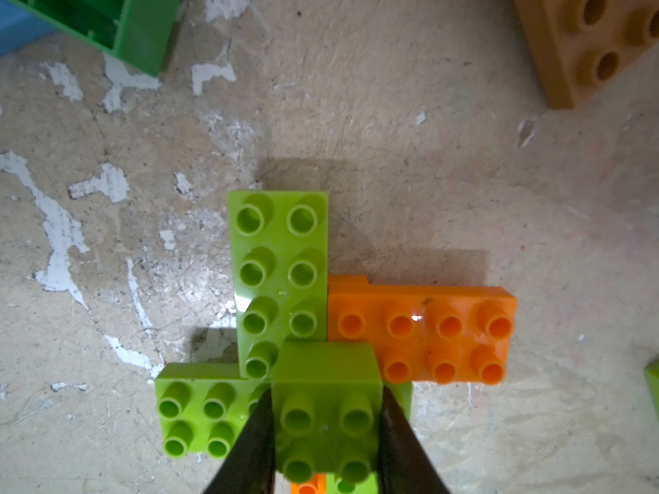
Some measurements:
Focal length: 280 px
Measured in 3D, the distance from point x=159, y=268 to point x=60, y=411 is 3 inches.
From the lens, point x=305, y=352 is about 4 inches away.
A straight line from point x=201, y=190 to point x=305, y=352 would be 3 inches long.
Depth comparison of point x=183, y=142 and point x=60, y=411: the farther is point x=60, y=411.
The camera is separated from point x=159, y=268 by 4 inches.
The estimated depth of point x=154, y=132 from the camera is 4 inches.
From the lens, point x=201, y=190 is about 4 inches away.
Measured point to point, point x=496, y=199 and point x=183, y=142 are 5 inches apart.
